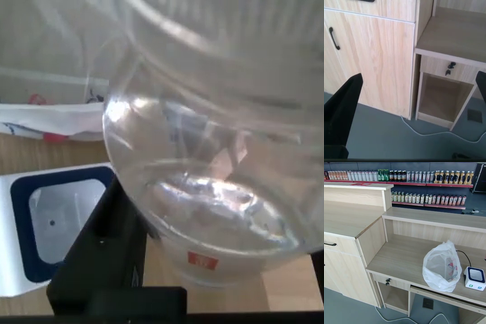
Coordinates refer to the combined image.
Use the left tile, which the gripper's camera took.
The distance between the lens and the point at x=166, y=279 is 14.4 in.
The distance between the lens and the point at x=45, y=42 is 12.9 in.
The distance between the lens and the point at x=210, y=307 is 16.0 in.
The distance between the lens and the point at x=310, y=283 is 14.5 in.
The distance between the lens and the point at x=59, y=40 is 13.3 in.
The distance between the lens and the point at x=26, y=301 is 11.2 in.
